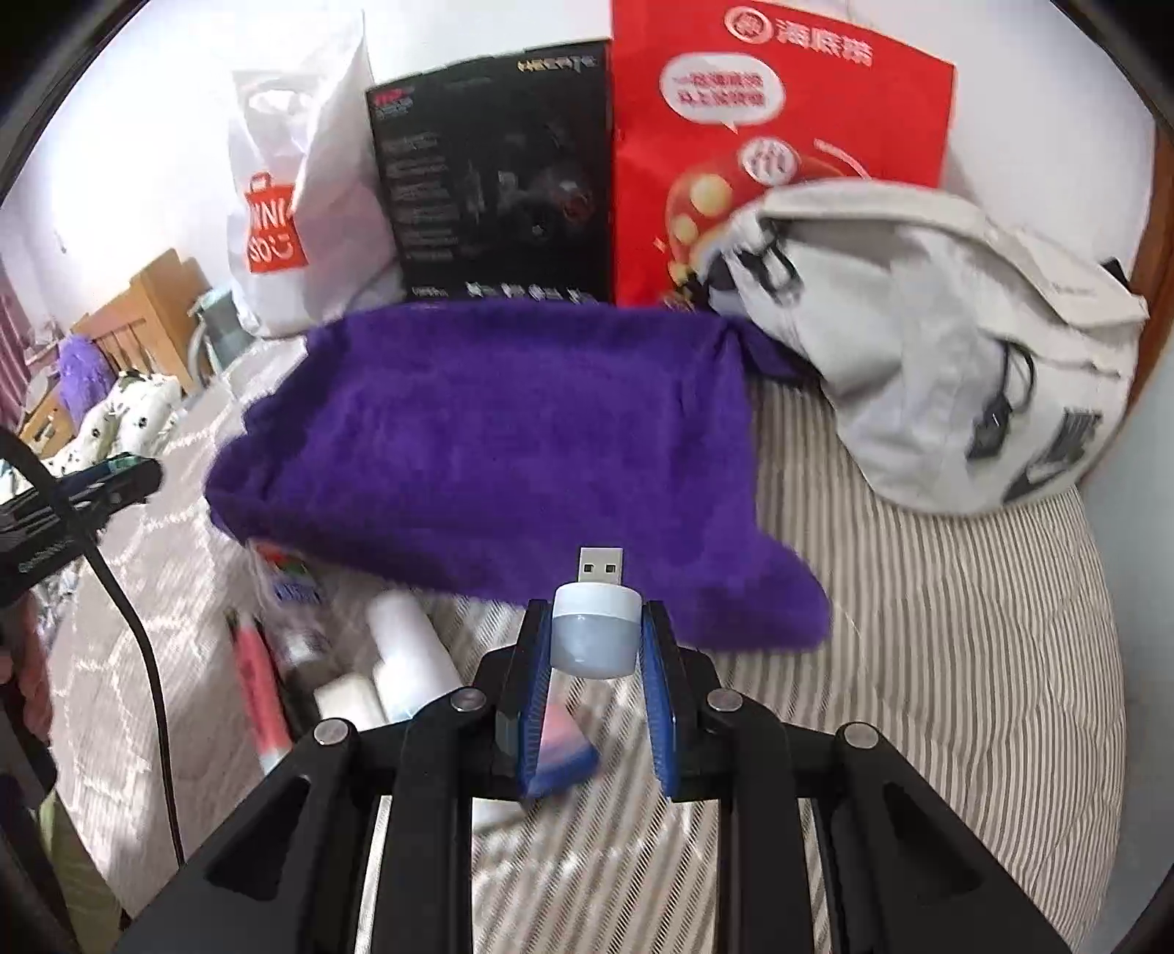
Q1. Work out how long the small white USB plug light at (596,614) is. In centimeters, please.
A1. 3.6

